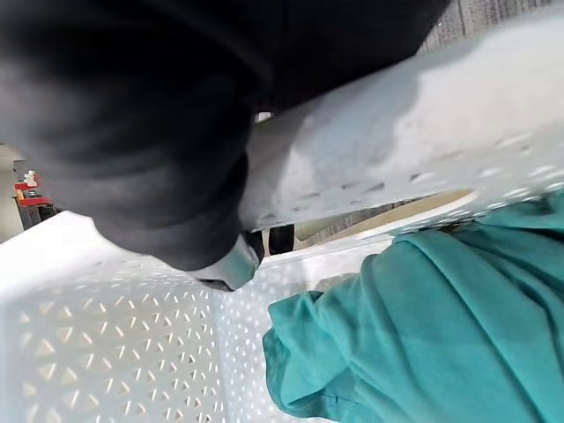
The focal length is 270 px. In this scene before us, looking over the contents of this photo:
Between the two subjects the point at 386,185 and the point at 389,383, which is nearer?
the point at 386,185

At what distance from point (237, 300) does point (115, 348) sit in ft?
0.389

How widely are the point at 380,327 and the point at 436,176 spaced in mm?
90

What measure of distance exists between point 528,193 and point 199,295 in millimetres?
262

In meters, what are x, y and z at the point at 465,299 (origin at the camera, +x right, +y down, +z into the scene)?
(0.089, 0.035, 0.123)

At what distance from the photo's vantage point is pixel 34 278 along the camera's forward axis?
0.363 feet

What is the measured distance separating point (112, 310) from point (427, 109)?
0.205 m

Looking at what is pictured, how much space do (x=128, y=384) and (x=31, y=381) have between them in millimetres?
64

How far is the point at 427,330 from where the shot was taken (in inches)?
4.99

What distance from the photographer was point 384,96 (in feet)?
0.188

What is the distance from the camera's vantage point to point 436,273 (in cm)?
13.5

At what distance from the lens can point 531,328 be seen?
0.111m

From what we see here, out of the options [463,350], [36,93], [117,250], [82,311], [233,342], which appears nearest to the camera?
[36,93]

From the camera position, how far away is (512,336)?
11.2cm

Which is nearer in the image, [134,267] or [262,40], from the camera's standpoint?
[262,40]

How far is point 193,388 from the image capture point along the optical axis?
241mm

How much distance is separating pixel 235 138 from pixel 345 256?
0.187 meters

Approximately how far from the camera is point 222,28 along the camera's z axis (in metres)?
0.041

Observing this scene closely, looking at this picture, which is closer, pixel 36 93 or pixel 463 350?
pixel 36 93

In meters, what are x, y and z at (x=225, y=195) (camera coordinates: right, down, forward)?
(-0.012, -0.007, 0.063)

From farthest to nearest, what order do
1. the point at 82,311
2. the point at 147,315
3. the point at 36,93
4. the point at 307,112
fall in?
1. the point at 147,315
2. the point at 82,311
3. the point at 307,112
4. the point at 36,93

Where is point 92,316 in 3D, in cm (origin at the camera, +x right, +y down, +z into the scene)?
(-11.3, 5.8, 16.5)

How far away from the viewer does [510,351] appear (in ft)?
0.364
